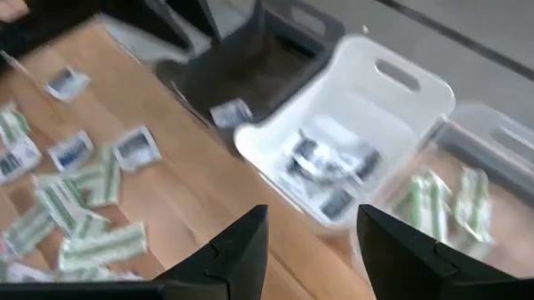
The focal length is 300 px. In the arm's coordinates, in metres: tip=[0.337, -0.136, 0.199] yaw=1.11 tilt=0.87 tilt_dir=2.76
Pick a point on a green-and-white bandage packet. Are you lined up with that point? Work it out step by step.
Green-and-white bandage packet: pixel (473, 206)
Going straight down, the gripper lands at: (322, 286)
Gap right in the picture ≈ 0.161 m
Gap up in the picture ≈ 0.074 m
Picture right, in the arm's axes = (cos(yaw), sin(yaw)) = (cos(1.11), sin(1.11)) = (0.445, 0.896)
Picture up, in the arm's axes = (-sin(yaw), cos(yaw)) = (-0.896, 0.445)
Move = gap right · picture right + gap up · picture up = 0.161 · (0.445, 0.896) + 0.074 · (-0.896, 0.445) = (0.005, 0.177) m
Goal = tip + move = (0.337, -0.136) + (0.005, 0.177) = (0.342, 0.041) m
Length of the move = √(0.005² + 0.177²) = 0.177 m
Lined up (within 0.02 m)? 0.177 ≥ 0.02, so no
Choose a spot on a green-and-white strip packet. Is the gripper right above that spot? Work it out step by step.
Green-and-white strip packet: pixel (117, 245)
Going straight down, the gripper lands at: (322, 286)
Gap right in the picture ≈ -0.216 m
Gap up in the picture ≈ 0.041 m
Picture right, in the arm's axes = (cos(yaw), sin(yaw)) = (cos(1.11), sin(1.11)) = (0.445, 0.896)
Picture up, in the arm's axes = (-sin(yaw), cos(yaw)) = (-0.896, 0.445)
Move = gap right · picture right + gap up · picture up = -0.216 · (0.445, 0.896) + 0.041 · (-0.896, 0.445) = (-0.133, -0.175) m
Goal = tip + move = (0.337, -0.136) + (-0.133, -0.175) = (0.204, -0.311) m
Length of the move = √((-0.133)² + (-0.175)²) = 0.220 m
Lined up (within 0.02 m)? 0.220 ≥ 0.02, so no
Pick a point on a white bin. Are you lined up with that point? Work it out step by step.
White bin: pixel (376, 100)
Going straight down, the gripper lands at: (322, 286)
Gap right in the picture ≈ 0.080 m
Gap up in the picture ≈ 0.215 m
Picture right, in the arm's axes = (cos(yaw), sin(yaw)) = (cos(1.11), sin(1.11)) = (0.445, 0.896)
Picture up, in the arm's axes = (-sin(yaw), cos(yaw)) = (-0.896, 0.445)
Move = gap right · picture right + gap up · picture up = 0.080 · (0.445, 0.896) + 0.215 · (-0.896, 0.445) = (-0.157, 0.167) m
Goal = tip + move = (0.337, -0.136) + (-0.157, 0.167) = (0.180, 0.031) m
Length of the move = √((-0.157)² + 0.167²) = 0.229 m
Lined up (within 0.02 m)? 0.229 ≥ 0.02, so no
